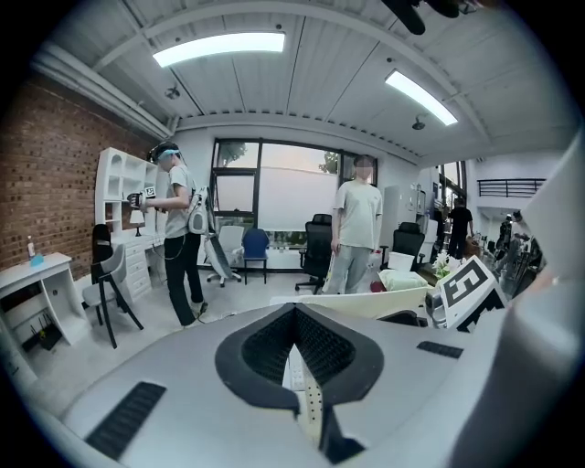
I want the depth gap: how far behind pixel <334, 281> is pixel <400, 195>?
approx. 0.82 m
